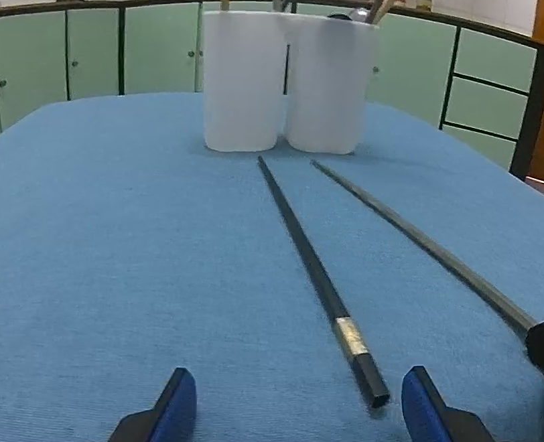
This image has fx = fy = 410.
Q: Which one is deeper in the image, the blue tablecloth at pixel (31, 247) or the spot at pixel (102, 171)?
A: the spot at pixel (102, 171)
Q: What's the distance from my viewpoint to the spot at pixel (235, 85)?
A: 33.0 centimetres
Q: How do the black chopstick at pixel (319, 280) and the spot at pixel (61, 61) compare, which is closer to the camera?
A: the black chopstick at pixel (319, 280)
